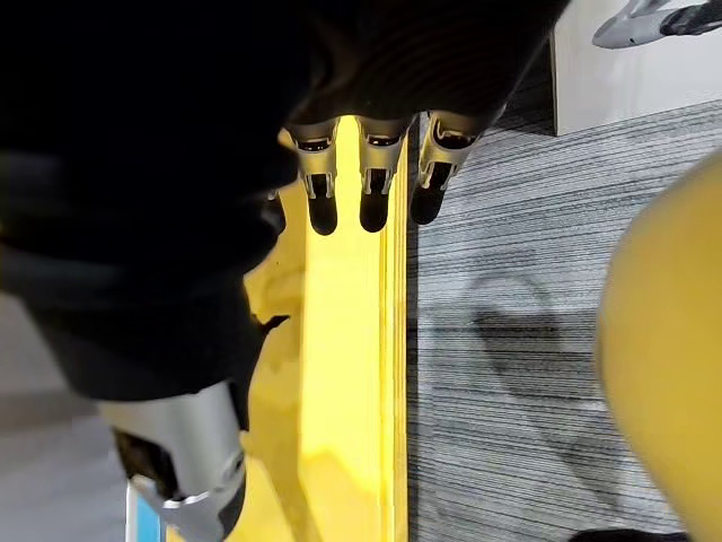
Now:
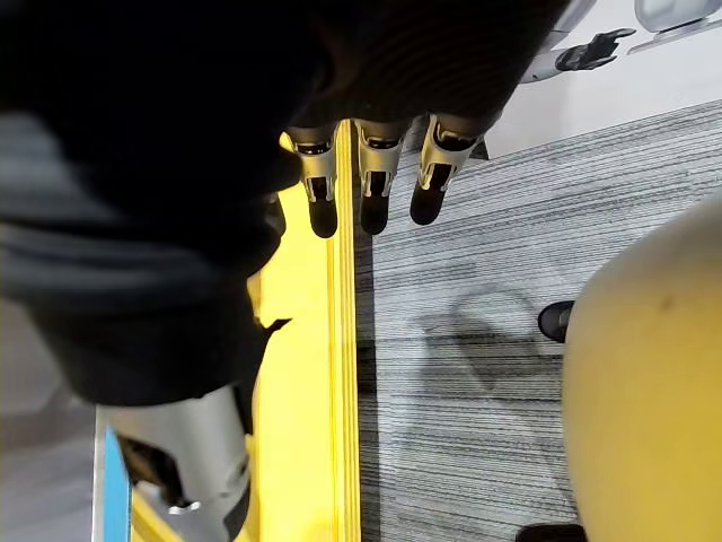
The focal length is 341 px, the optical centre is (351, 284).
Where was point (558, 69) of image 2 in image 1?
[661, 33]
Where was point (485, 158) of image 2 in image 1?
[553, 134]
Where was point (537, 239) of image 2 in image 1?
[609, 226]
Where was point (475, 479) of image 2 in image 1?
[524, 479]
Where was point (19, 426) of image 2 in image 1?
[57, 398]
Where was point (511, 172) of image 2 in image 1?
[582, 150]
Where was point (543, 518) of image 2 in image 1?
[598, 524]
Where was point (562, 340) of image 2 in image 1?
hidden
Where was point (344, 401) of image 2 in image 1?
[394, 392]
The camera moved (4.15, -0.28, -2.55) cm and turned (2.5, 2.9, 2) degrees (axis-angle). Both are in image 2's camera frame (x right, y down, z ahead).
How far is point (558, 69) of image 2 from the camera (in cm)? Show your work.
Match in image 1: (661, 33)
Lens distortion: too large to triangulate
Depth ≈ 32.1 cm
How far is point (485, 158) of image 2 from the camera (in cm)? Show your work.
Match in image 1: (553, 134)
Lens distortion: small
With the camera's turn undone = (553, 134) rotated by (-2.5, -2.9, -2) degrees = (522, 149)
Parallax in x = 522 - 485 = 37 px
Pixels from centre = 522 - 351 = 171 px
Depth = (focal length × move right - pixels from centre × move ahead) / parallax = (341 × 4.15 - 171 × (-2.55)) / 37 = (1415.15 - (-436.05)) / 37 = 1851.2 / 37 = 50.0 cm
